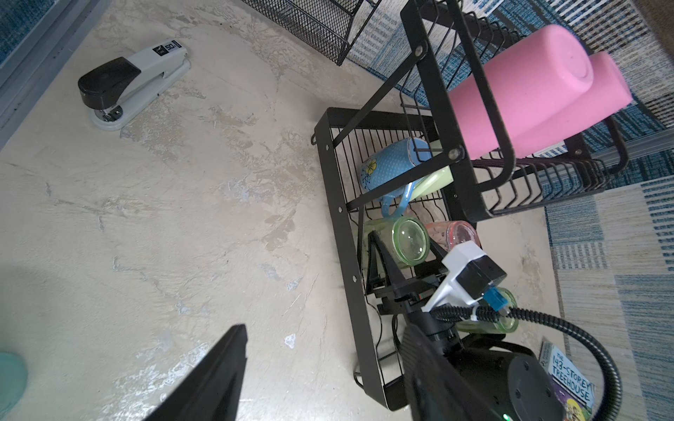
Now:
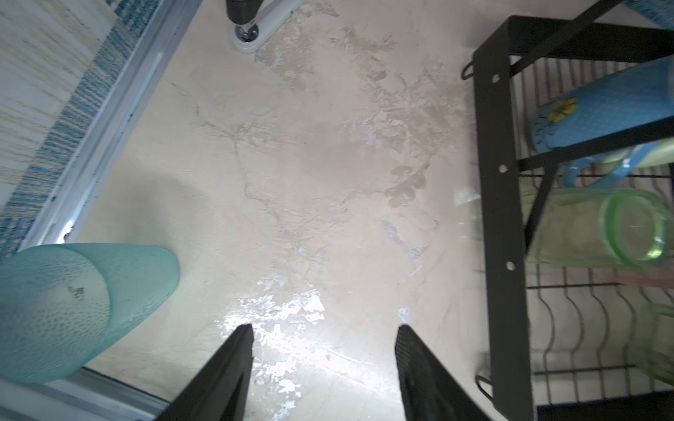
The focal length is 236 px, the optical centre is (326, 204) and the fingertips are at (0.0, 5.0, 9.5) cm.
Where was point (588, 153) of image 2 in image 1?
[381, 194]
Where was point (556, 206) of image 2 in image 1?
[370, 233]
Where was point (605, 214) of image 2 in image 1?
[393, 234]
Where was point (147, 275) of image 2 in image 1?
out of view
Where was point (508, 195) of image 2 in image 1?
[345, 228]
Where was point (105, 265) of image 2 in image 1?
out of view
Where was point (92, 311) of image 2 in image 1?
out of view
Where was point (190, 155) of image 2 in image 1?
[40, 237]
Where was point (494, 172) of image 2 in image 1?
[336, 212]
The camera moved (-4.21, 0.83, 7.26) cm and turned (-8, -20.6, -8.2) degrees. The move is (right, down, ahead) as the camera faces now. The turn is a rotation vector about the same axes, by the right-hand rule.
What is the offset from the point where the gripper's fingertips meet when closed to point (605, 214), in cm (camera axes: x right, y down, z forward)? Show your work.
Same point in image 1: (393, 234)
Lens distortion: small
Corrected for the turn = (393, 234) rotated by (8, 20.6, 8.2) degrees = (495, 221)
Parallax in x = 495 − 605 = -110 px
Pixels from centre = 495 − 326 = 169 px
Depth = (focal length × move right − pixels from centre × move ahead) ÷ parallax = (236 × (-4.21) − 169 × 7.26) ÷ (-110) = (-993.56 − 1226.94) ÷ (-110) = -2220.5 ÷ (-110) = 20.2 cm
Right of the camera = (x − centre x) × depth ÷ focal length = (605 − 326) × 20.2 ÷ 236 = 23.9 cm
Down from the camera = (y − centre y) × depth ÷ focal length = (214 − 204) × 20.2 ÷ 236 = 0.9 cm
From the fingertips = (right, down, depth) − fingertips = (23.9, 0.9, 20.2) − (0.0, 5.0, 9.5) = (23.9, -4.1, 10.7) cm
If I closed now, would that point be between the fingertips? no
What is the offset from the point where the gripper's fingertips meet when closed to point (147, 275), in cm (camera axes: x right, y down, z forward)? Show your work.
Same point in image 1: out of view, so can't triangulate
Depth ≈ 20.0 cm
Right of the camera ≈ -15.1 cm
Down from the camera ≈ 5.7 cm
From the fingertips = (right, down, depth) − fingertips = (-15.1, 5.7, 20.0) − (0.0, 5.0, 9.5) = (-15.1, 0.7, 10.5) cm
If I closed now, would that point be between the fingertips? no
